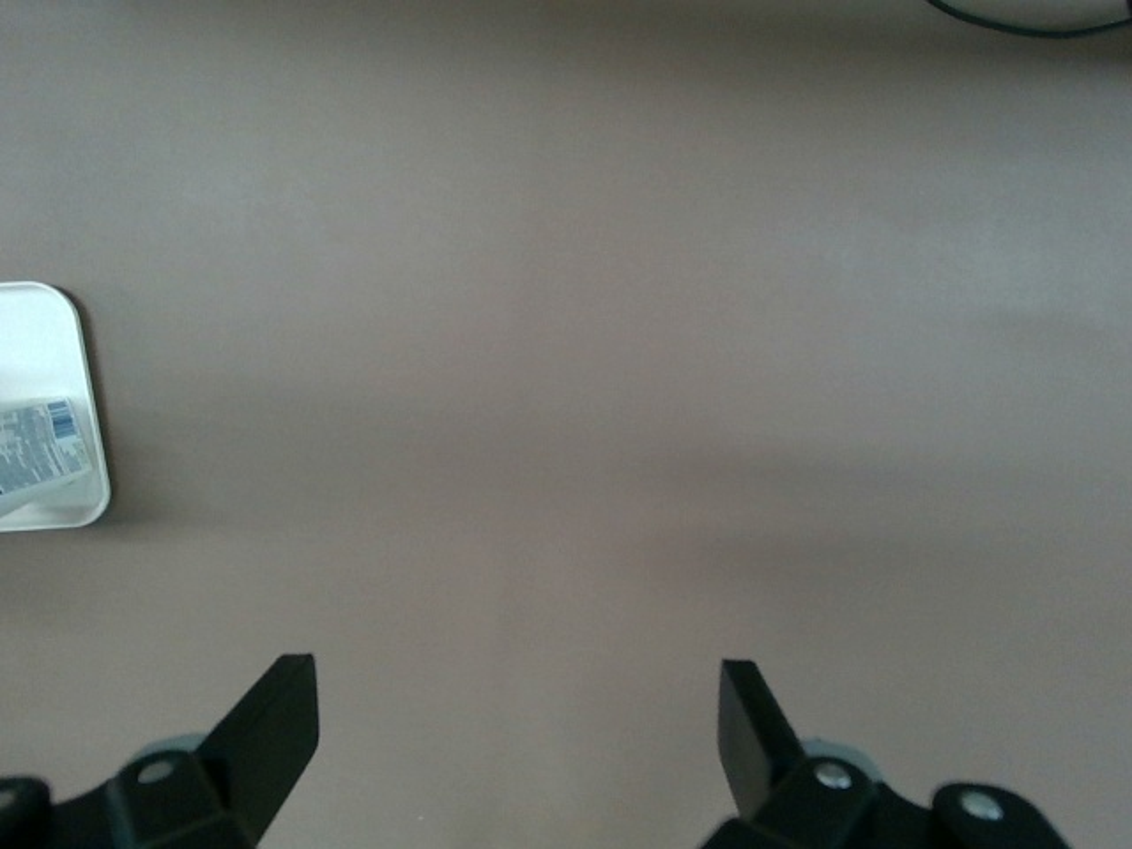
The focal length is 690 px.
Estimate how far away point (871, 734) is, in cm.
70.6
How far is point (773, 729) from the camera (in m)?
0.12
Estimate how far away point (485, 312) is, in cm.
61.5
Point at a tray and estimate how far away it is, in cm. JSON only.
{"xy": [46, 336], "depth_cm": 60.0}
